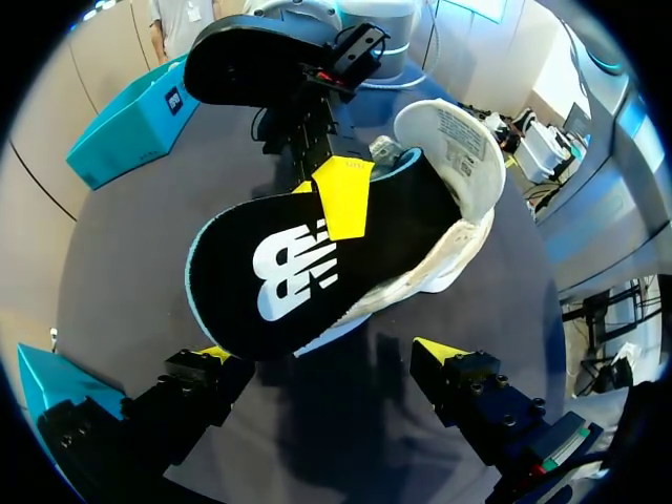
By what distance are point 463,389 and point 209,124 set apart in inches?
19.88

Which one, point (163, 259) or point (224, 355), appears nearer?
point (224, 355)

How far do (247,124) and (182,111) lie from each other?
0.612 ft

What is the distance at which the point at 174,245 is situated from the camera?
9.01 inches

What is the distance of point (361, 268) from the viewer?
0.362 ft

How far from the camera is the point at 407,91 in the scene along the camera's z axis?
0.40m

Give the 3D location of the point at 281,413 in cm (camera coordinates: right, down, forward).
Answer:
(-4.9, 14.6, 16.6)

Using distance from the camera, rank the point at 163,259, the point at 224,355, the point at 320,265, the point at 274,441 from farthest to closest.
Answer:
the point at 163,259, the point at 274,441, the point at 320,265, the point at 224,355

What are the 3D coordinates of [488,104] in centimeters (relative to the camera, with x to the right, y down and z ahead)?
(177.5, -174.9, 161.9)

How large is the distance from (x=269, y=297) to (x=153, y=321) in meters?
0.23

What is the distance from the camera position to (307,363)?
18.6 centimetres

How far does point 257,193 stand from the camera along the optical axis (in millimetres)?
259

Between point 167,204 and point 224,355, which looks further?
point 167,204

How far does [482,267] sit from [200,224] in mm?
354

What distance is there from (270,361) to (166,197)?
0.923 ft

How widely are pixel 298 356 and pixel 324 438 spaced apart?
88 mm

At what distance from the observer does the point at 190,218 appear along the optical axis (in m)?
0.24

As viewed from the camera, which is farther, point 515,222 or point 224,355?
point 515,222

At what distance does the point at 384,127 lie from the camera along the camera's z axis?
0.32m

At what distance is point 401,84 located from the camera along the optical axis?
415 millimetres

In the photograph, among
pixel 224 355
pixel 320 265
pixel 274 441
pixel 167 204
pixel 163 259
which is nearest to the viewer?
pixel 224 355

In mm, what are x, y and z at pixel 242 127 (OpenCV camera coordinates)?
(-163, -228, 320)

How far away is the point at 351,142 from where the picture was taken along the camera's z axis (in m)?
0.10
